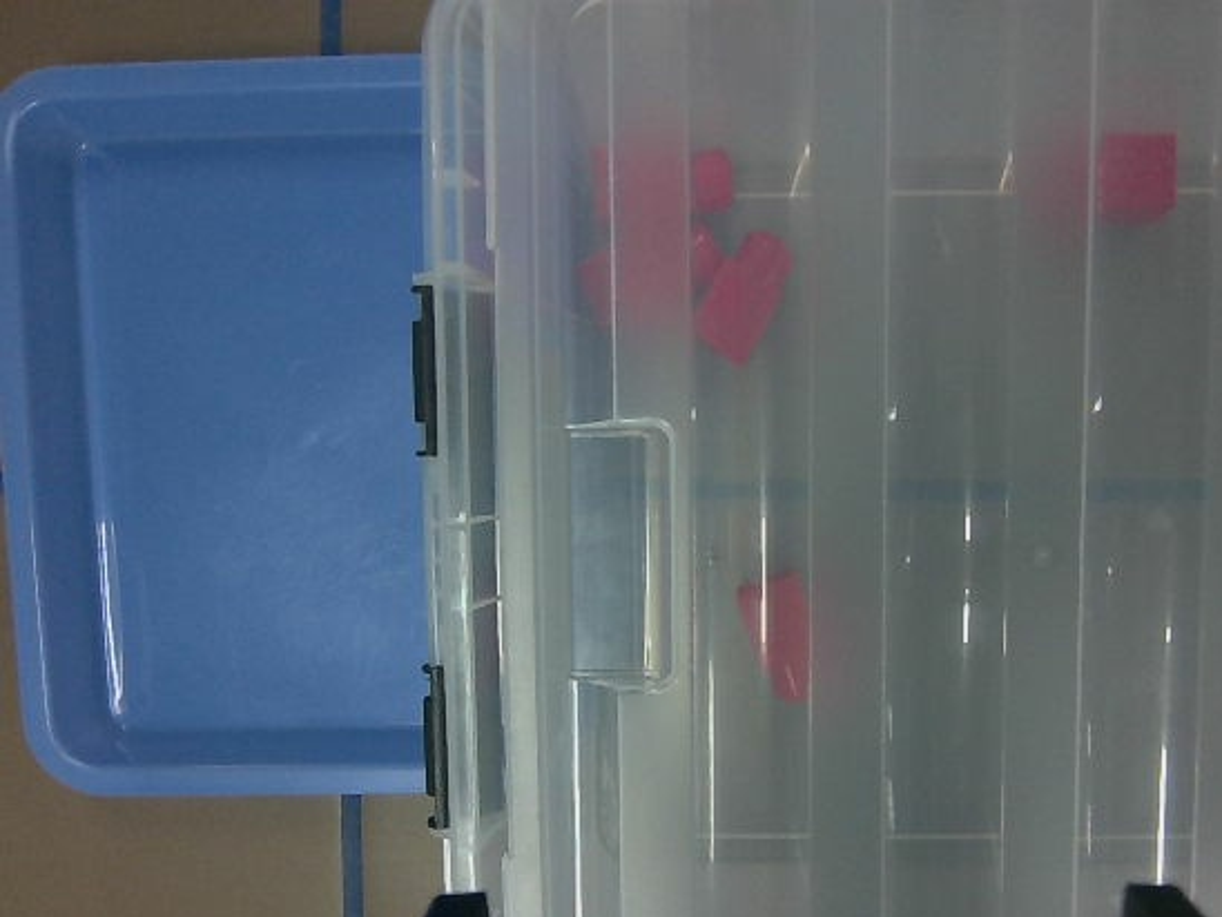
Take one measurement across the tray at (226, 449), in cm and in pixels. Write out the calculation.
Real size: about 33.1 cm
Edges: (208, 62), (216, 794)
Size in the image = sqrt((216 - 208)^2 + (794 - 62)^2) = 732 px
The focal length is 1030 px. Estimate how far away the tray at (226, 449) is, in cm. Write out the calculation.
Distance from the camera = focal length * real size / size in the image = 1030 * 33.1 / 732 = 46.6 cm
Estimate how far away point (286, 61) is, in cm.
45.2
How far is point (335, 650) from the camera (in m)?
0.501
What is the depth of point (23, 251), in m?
0.463
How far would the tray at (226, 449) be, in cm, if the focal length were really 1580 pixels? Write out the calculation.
Distance from the camera = focal length * real size / size in the image = 1580 * 33.1 / 732 = 71.4 cm
